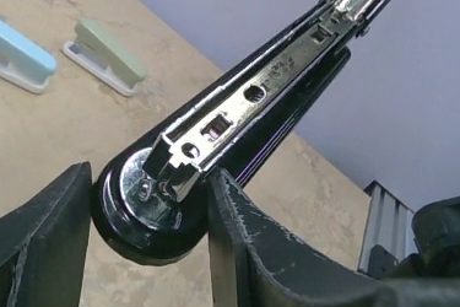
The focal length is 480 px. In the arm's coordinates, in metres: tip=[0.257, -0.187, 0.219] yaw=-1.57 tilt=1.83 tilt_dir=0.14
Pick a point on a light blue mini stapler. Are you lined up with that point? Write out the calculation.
Light blue mini stapler: pixel (1, 49)
Where the gripper would land if lowered straight down: (148, 181)
Error right in the image ≈ -0.093 m
Error up in the image ≈ 0.323 m
Image right, in the arm's axes = (cos(yaw), sin(yaw)) = (cos(-1.57), sin(-1.57)) = (0.001, -1.000)
Image up, in the arm's axes = (-sin(yaw), cos(yaw)) = (1.000, 0.001)
Move = error right × image right + error up × image up = -0.093 × (0.001, -1.000) + 0.323 × (1.000, 0.001) = (0.323, 0.093) m
Goal = tip + move = (0.257, -0.187) + (0.323, 0.093) = (0.580, -0.094) m
Length of the move = √(0.323² + 0.093²) = 0.336 m
Lined up (within 0.02 m)? 0.336 ≥ 0.02, so no
